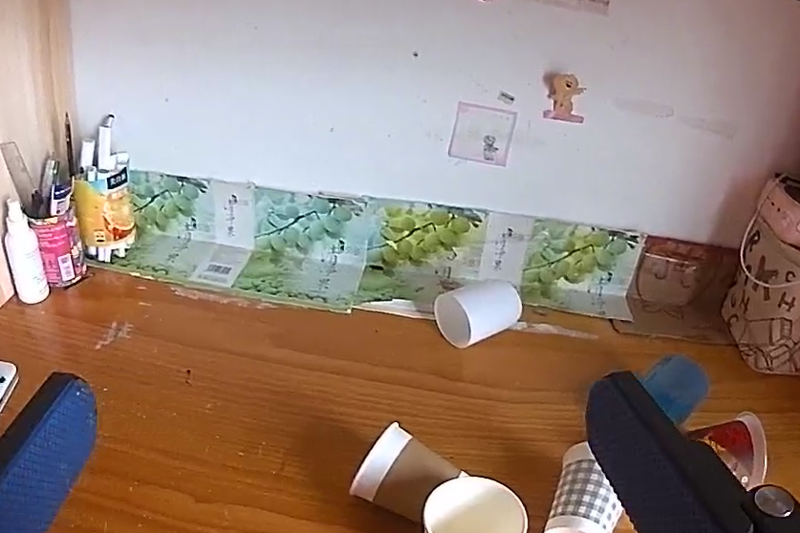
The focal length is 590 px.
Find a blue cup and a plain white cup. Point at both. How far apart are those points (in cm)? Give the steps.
Blue cup: at (680, 384), depth ≈ 50.2 cm
Plain white cup: at (476, 314), depth ≈ 61.8 cm
Gap across the image ≈ 20.5 cm
Depth gap = 61.8 − 50.2 = 11.6 cm
Distance = √(gap across the image² + depth gap²) = √(20.5² + 11.6²) = 23.6 cm
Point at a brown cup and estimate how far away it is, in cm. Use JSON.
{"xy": [402, 472], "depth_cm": 42.1}
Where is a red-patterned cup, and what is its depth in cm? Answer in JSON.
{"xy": [735, 444], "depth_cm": 39.9}
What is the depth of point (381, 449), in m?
0.43
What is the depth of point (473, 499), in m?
0.38
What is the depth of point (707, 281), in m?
0.69
